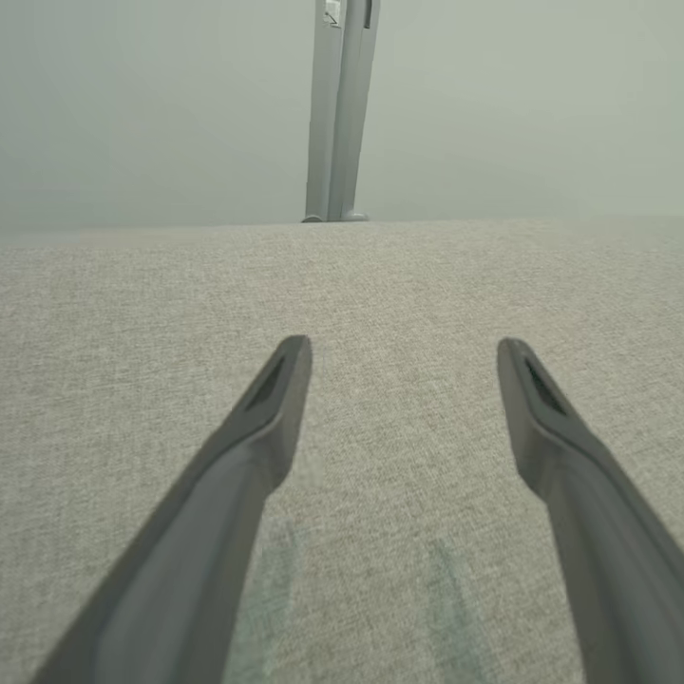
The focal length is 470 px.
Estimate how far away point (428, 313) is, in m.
0.244
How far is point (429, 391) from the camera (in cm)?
19.6
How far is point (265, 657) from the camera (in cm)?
11.3
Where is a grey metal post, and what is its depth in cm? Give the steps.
Position in the image: (334, 174)
Endpoints: (312, 109), (365, 112)
Size in pixels = √((365 - 312)² + (112 - 109)²) = 53 px
Real size ≈ 6.8 cm
Distance from the camera = focal length × real size / size in pixels = 470 × 6.8 / 53 = 60.3 cm
